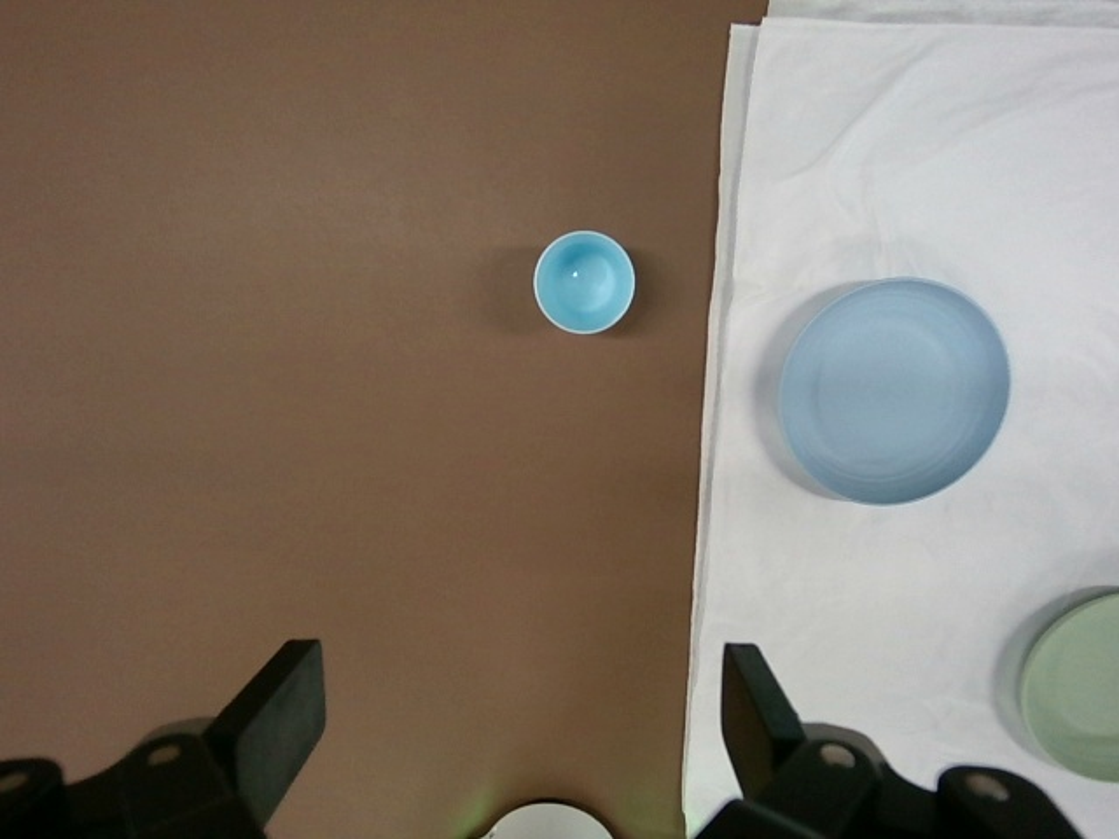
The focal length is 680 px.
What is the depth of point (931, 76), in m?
0.552
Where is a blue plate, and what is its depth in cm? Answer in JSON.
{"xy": [896, 380], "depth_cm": 59.6}
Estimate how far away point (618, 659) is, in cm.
67.1
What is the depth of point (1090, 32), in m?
0.544
